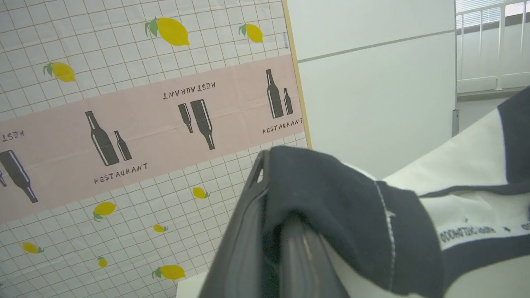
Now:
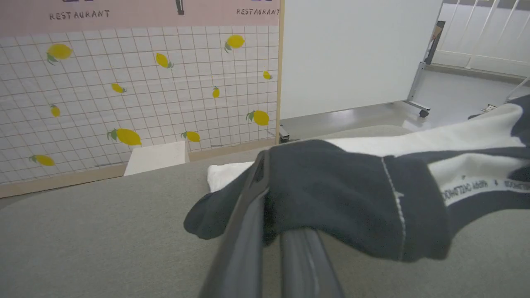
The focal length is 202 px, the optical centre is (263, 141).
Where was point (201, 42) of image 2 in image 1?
[233, 167]
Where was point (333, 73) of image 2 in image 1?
[366, 147]
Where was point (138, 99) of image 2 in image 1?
[179, 233]
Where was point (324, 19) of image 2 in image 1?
[344, 103]
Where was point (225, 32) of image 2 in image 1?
[254, 151]
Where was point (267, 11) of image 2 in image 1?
[291, 123]
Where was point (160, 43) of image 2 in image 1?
[195, 178]
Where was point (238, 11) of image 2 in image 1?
[264, 131]
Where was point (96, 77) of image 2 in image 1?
[139, 223]
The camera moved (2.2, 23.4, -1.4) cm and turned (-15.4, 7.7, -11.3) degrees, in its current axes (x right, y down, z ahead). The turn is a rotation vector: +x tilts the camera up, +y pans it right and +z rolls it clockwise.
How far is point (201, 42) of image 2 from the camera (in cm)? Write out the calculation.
In image 1: (233, 167)
Lens distortion: small
With the camera's turn undone = (233, 167) rotated by (15.4, -7.7, 11.3) degrees = (205, 103)
Disparity in y = 103 - 42 = 61 px
Pixels from centre = 103 - 141 = -38 px
Depth = (focal length * move down - pixels from centre * move ahead) / disparity = (202 * 23.4 - (-38) * (-1.4)) / 61 = (4726.8 - 53.2) / 61 = 4673.6 / 61 = 76.6 cm
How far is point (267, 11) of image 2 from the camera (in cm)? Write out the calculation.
In image 1: (291, 123)
Lens distortion: small
With the camera's turn undone = (291, 123) rotated by (15.4, -7.7, 11.3) degrees = (273, 70)
Disparity in y = 70 - 11 = 59 px
Pixels from centre = 70 - 141 = -71 px
Depth = (focal length * move down - pixels from centre * move ahead) / disparity = (202 * 23.4 - (-71) * (-1.4)) / 59 = (4726.8 - 99.4) / 59 = 4627.4 / 59 = 78.4 cm
